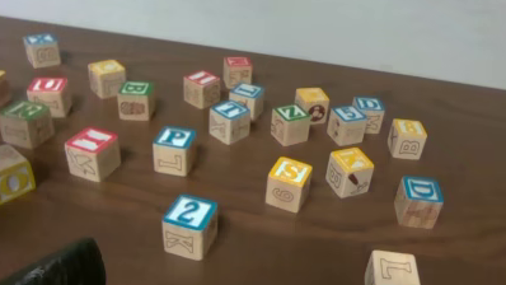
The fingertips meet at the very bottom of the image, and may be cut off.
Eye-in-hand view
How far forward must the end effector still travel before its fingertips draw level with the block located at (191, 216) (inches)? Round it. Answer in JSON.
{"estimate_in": 6}
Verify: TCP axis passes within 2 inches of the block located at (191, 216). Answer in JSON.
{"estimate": false}
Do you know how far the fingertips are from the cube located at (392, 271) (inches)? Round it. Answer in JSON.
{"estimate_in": 8}
